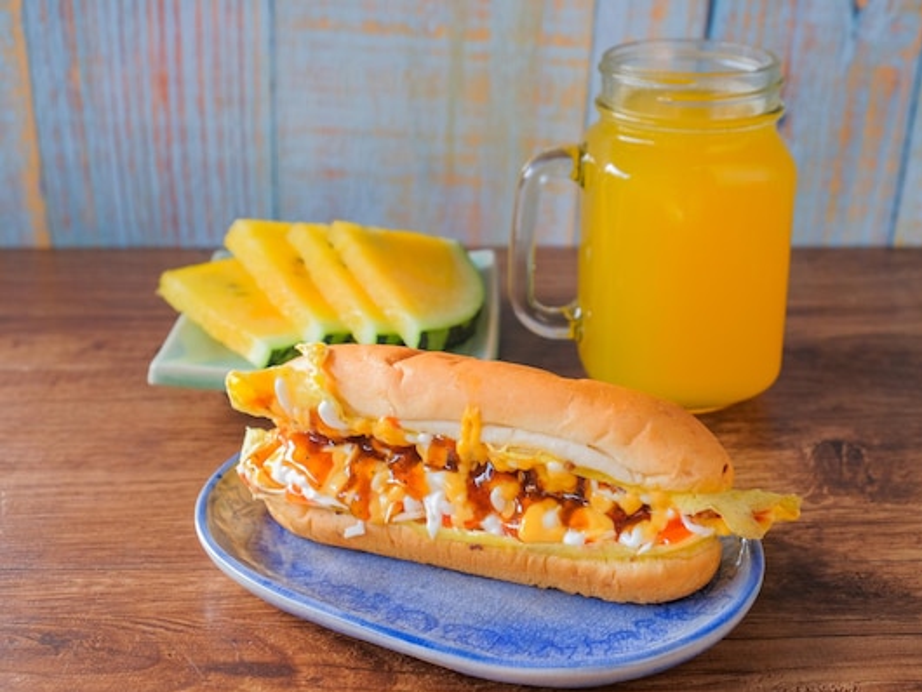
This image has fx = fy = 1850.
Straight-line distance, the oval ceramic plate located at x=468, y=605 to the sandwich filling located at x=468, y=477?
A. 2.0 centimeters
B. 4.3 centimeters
B
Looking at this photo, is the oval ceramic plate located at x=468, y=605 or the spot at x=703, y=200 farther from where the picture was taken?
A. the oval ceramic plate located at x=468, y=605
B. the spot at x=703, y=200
B
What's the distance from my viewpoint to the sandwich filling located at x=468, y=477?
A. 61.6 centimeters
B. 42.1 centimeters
A
